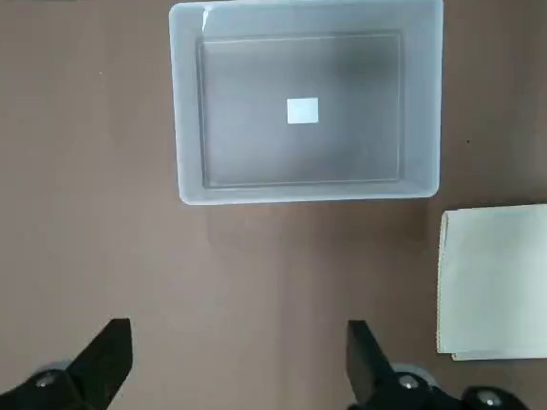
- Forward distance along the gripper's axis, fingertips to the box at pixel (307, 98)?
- Approx. 0.414 m
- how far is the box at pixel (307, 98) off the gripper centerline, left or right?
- Right by 0.070 m
